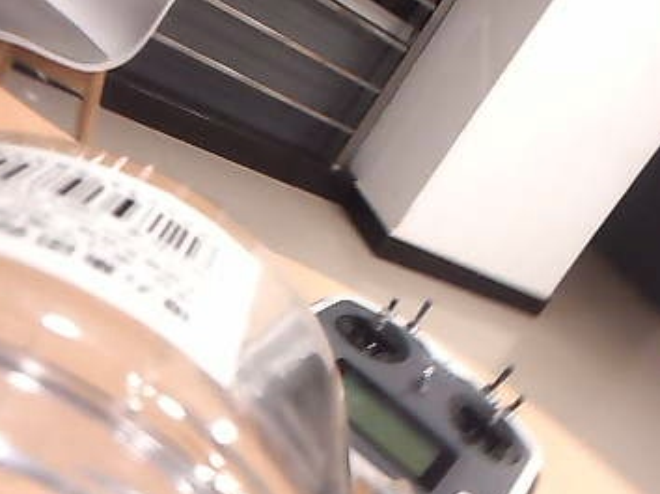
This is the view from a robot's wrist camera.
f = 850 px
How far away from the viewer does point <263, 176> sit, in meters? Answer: It's 3.440 meters away.
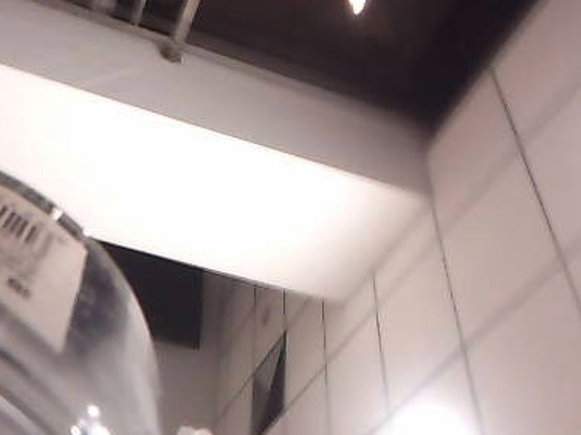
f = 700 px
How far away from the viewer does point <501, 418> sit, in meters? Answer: It's 2.583 meters away.
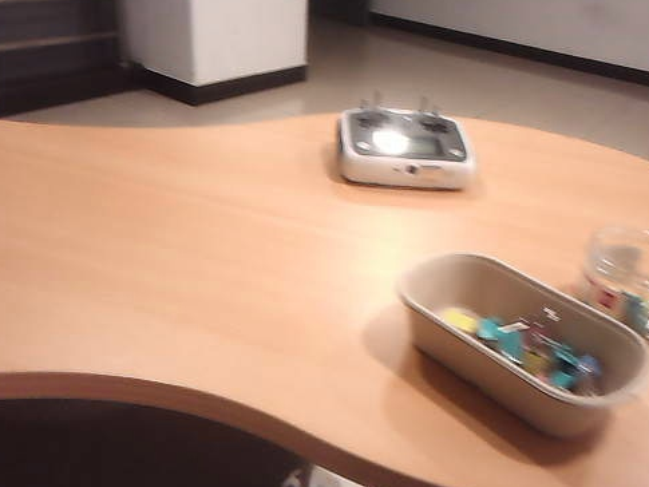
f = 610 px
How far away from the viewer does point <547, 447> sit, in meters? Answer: It's 0.392 meters away.
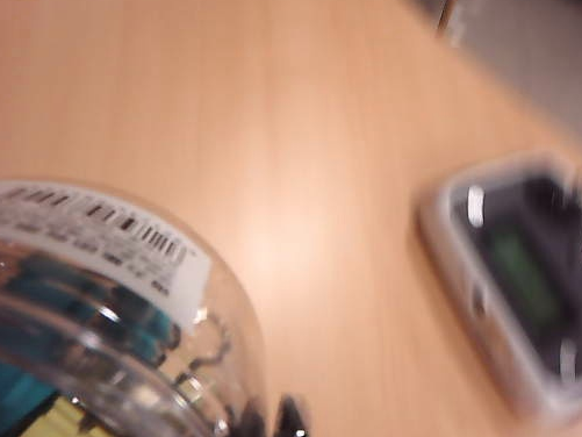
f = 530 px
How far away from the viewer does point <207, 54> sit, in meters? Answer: It's 0.439 meters away.
